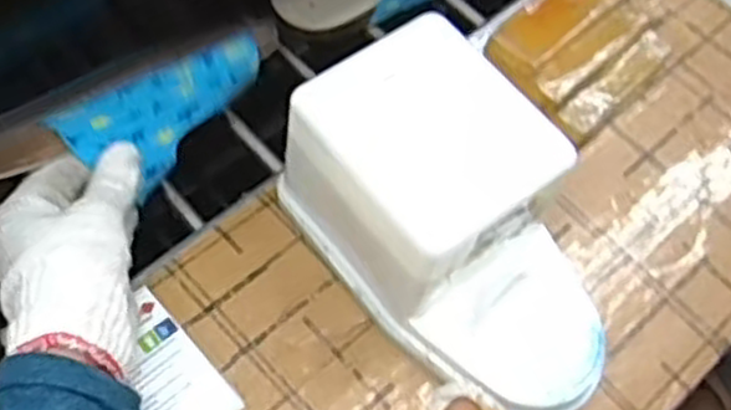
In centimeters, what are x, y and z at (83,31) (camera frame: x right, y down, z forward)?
(-19.4, -11.9, 60.8)

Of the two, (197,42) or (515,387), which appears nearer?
(515,387)

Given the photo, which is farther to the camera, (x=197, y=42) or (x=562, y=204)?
(x=197, y=42)

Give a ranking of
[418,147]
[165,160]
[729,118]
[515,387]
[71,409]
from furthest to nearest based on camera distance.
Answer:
[729,118] → [165,160] → [515,387] → [418,147] → [71,409]

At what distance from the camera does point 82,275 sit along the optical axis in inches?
16.25

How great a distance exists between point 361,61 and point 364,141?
0.152 feet

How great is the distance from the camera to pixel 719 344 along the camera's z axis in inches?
19.88

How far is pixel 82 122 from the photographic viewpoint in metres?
0.477

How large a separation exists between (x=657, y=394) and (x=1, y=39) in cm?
44.9

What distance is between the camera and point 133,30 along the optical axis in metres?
0.628

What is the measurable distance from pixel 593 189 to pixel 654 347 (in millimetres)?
96

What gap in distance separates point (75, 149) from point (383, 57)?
17.4cm

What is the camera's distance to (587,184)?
53.3cm

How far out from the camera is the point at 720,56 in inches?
23.54

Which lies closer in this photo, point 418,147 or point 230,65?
point 418,147

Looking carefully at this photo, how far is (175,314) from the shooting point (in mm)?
471

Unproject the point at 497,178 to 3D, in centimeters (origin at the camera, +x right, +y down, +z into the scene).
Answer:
(6.1, -1.2, 42.0)

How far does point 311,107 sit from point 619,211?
0.210m

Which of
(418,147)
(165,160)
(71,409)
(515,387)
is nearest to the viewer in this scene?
(71,409)

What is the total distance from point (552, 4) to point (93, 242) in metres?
0.299

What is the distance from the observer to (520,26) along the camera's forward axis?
53.6cm

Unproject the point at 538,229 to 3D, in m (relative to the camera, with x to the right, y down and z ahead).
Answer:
(0.091, 0.013, 0.485)

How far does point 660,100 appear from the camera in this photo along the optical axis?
1.879 feet
